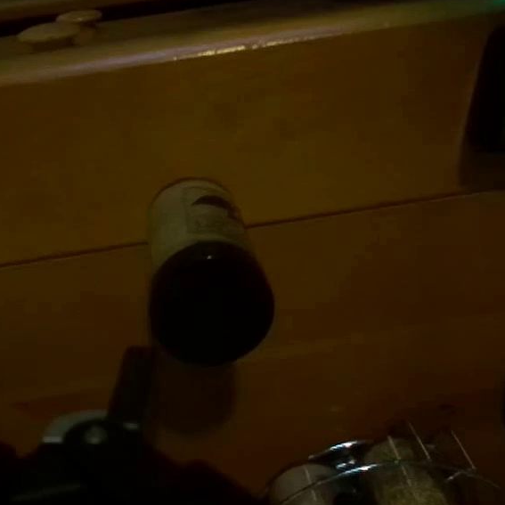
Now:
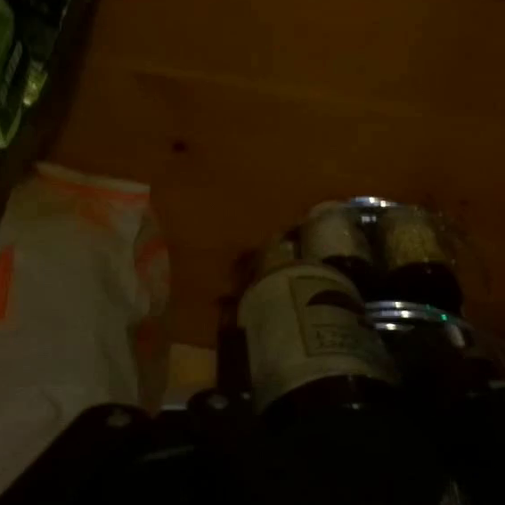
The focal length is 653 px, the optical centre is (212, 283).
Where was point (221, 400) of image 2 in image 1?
on the gripper
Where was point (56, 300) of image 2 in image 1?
out of view
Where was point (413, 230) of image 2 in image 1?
[405, 493]
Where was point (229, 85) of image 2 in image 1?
hidden
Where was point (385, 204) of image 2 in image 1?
[360, 454]
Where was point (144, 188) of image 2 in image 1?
out of view
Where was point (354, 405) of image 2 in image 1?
moved
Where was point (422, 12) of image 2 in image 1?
[323, 243]
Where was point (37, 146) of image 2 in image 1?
out of view
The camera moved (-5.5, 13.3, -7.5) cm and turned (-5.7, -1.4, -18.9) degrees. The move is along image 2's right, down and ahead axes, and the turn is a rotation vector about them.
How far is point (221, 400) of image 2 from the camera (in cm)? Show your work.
Same point in image 1: it moves with the camera, so can't triangulate
Estimated depth ≈ 12.6 cm
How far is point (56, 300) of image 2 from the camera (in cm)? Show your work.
Same point in image 1: out of view, so can't triangulate
Estimated depth ≈ 33.8 cm
